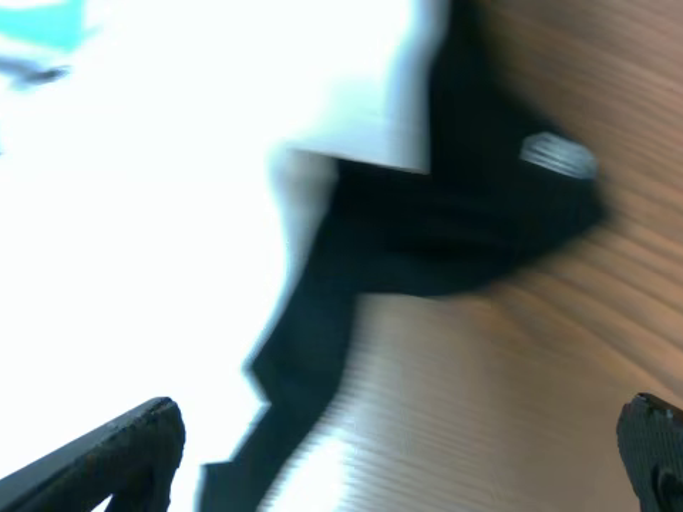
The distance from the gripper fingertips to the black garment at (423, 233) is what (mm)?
109 millimeters
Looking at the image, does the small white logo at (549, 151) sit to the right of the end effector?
Yes
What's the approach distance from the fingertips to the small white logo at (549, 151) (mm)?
132 millimeters
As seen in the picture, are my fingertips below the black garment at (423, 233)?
Yes
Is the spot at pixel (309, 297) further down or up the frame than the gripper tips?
Up
